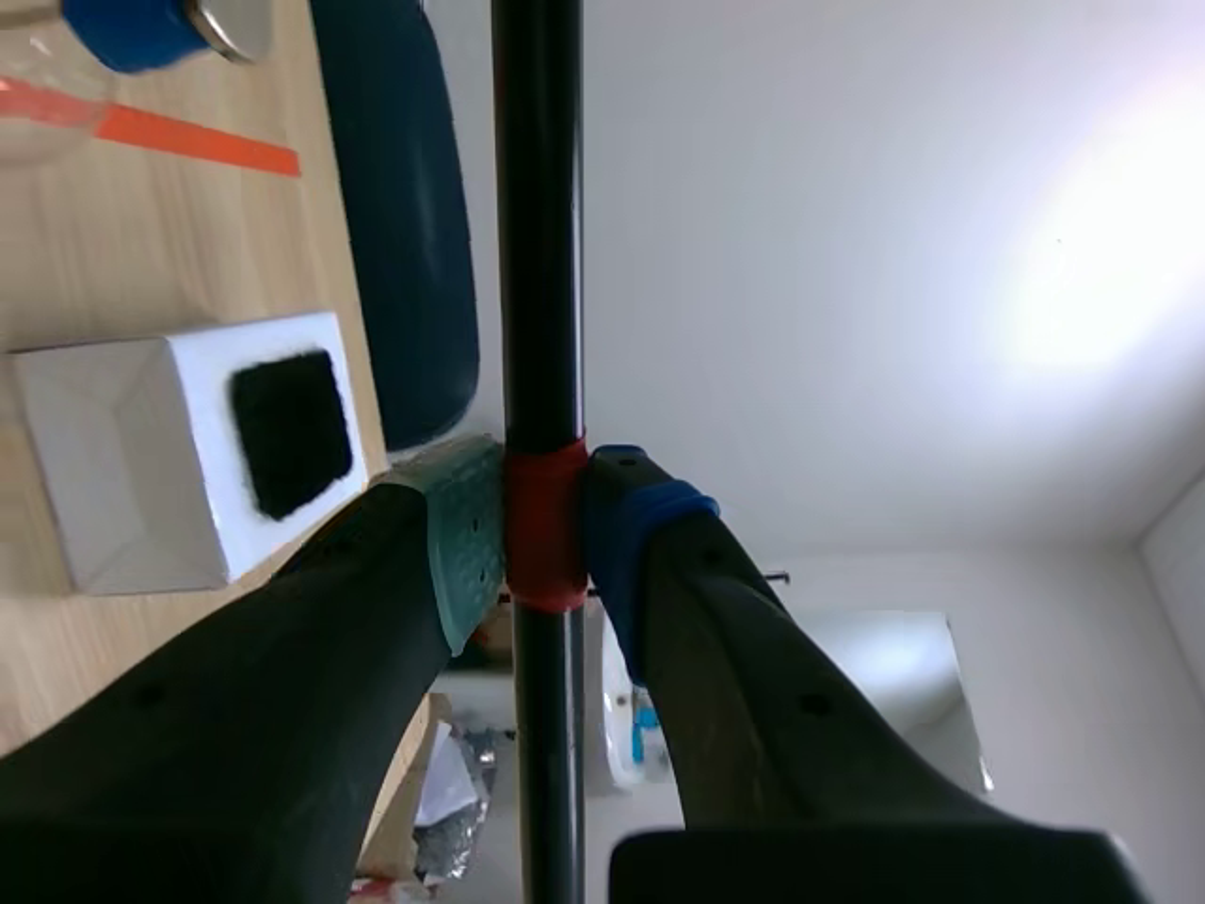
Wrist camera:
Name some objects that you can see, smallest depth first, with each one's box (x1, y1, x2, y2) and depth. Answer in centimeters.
white box: [15, 313, 367, 593]; 31.9 cm
dark blue chair: [311, 0, 480, 450]; 66.7 cm
clear plastic bag: [414, 731, 499, 885]; 203.7 cm

